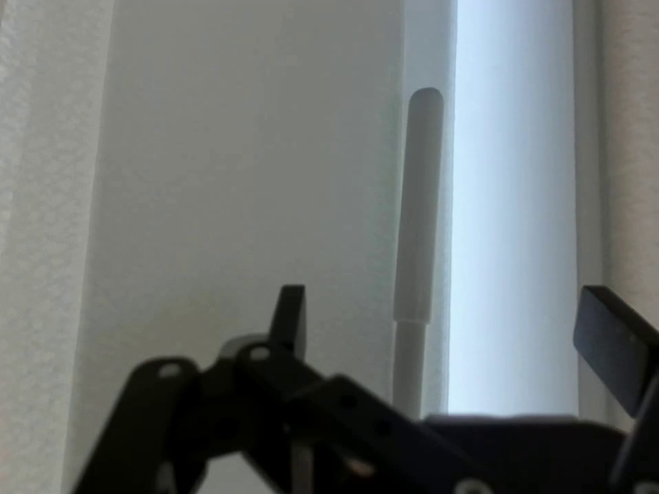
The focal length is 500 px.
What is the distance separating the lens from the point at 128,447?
87mm

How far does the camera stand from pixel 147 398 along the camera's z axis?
0.326ft

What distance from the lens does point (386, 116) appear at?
0.22m

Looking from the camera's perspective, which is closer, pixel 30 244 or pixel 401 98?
pixel 30 244

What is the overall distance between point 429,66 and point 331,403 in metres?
0.18

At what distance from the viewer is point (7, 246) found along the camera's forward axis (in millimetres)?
152

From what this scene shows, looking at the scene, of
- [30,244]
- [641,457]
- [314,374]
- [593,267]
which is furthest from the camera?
[593,267]

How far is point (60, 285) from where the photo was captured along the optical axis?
154 millimetres

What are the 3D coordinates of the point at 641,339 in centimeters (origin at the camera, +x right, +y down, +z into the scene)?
(7.8, 2.3, 12.4)

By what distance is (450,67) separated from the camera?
0.23m

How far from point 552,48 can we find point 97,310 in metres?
0.22

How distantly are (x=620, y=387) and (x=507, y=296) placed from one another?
0.273ft

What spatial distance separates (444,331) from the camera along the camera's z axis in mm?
206

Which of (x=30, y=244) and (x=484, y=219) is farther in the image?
(x=484, y=219)

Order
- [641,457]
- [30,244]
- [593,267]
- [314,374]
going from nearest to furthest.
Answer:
[641,457] < [314,374] < [30,244] < [593,267]

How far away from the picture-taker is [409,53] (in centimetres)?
22.9

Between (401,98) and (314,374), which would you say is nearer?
(314,374)

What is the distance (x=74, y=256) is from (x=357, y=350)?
10.4 cm

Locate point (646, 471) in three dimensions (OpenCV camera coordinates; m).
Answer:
(0.046, 0.032, 0.071)

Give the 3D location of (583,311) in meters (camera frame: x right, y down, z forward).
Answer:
(0.078, 0.020, 0.154)

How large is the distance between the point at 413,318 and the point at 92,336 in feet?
0.38

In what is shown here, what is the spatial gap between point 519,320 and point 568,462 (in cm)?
13.3

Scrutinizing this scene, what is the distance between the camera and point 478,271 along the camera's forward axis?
0.712 ft
